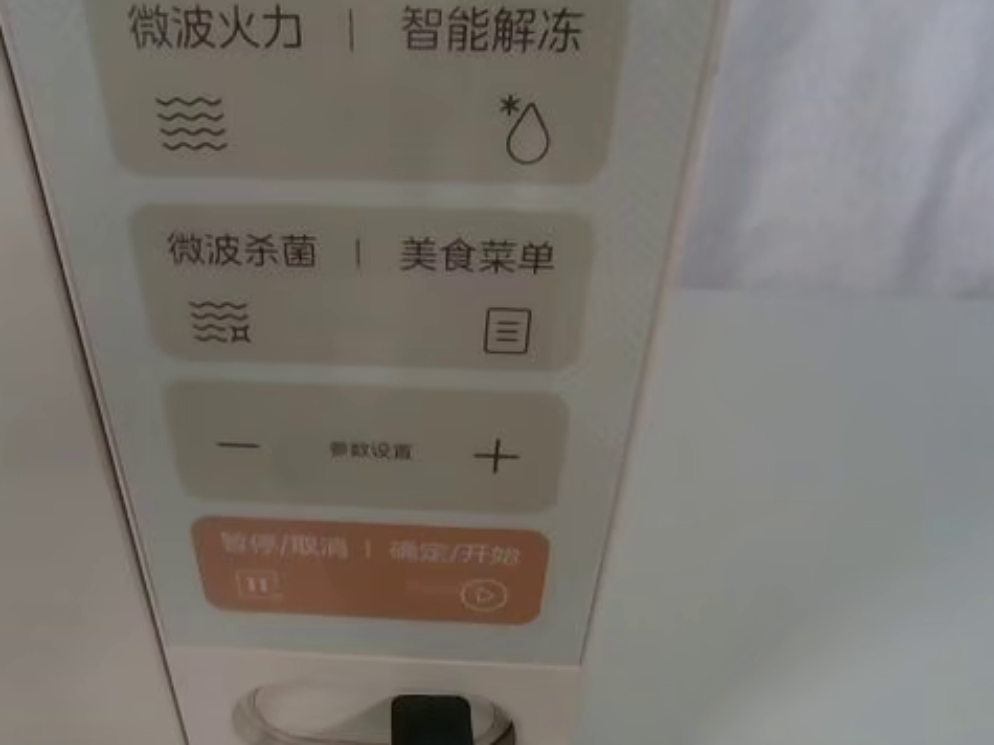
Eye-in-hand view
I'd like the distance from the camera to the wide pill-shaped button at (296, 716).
6.6 inches.
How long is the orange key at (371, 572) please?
2.3 inches.
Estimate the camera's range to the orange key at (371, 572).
5.5 inches.
